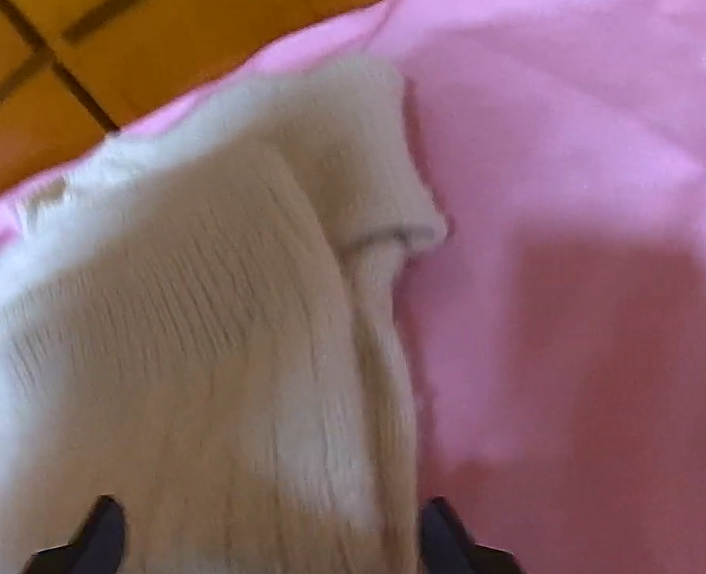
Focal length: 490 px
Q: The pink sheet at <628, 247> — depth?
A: about 0.176 metres
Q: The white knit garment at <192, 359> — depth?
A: about 0.198 metres
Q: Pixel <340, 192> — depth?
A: about 0.215 metres
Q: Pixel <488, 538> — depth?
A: about 0.126 metres
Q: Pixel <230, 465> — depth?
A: about 0.158 metres
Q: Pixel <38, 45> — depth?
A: about 0.374 metres
